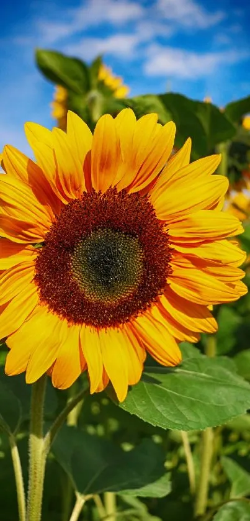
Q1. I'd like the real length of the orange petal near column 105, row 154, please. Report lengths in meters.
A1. 0.056

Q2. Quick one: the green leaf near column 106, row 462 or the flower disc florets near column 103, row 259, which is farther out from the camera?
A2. green leaf

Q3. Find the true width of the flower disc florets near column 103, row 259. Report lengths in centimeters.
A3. 9.9

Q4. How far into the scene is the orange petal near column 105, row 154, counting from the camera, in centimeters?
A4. 64.5

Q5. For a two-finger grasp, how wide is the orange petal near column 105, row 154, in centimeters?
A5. 2.1

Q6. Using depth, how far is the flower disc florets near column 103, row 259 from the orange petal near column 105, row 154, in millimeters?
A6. 97

